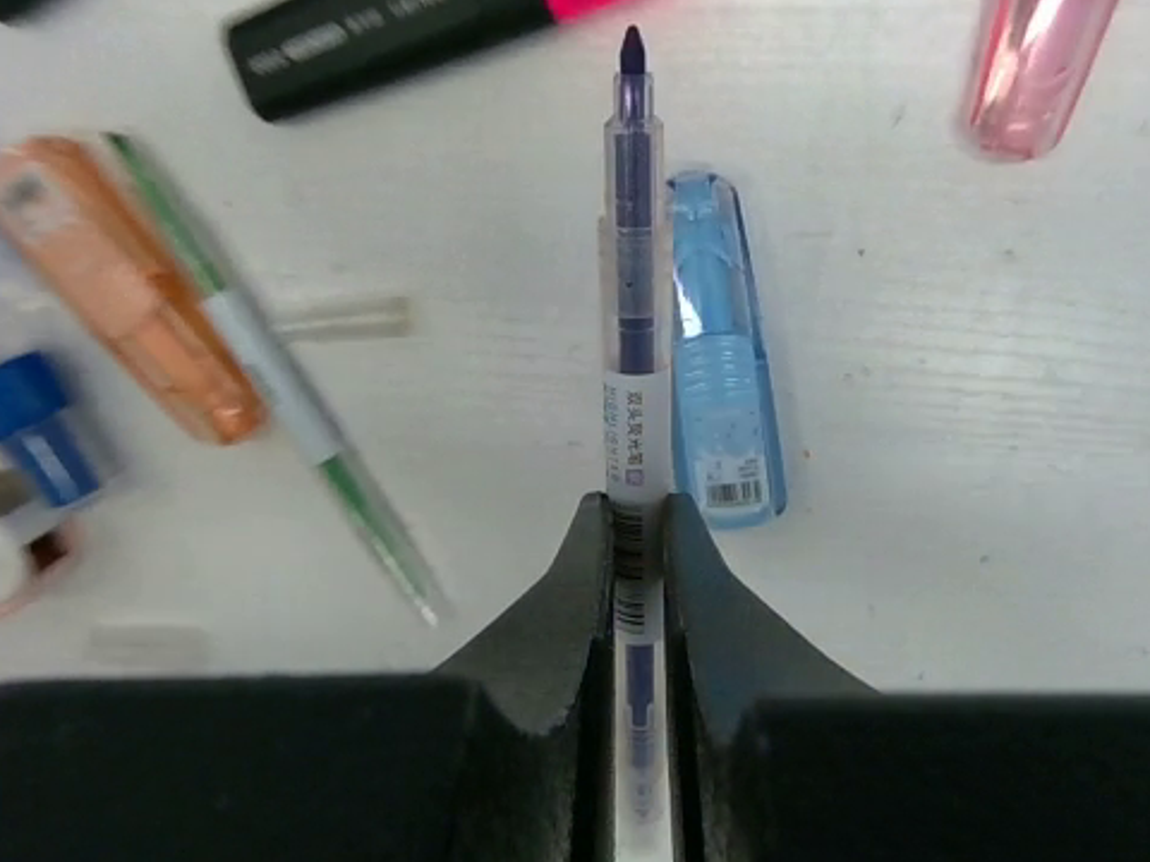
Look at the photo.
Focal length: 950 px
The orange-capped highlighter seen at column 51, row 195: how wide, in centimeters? 2.7 centimeters
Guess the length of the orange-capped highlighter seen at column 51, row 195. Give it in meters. 0.085 meters
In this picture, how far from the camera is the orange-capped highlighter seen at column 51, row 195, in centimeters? 21.8 centimeters
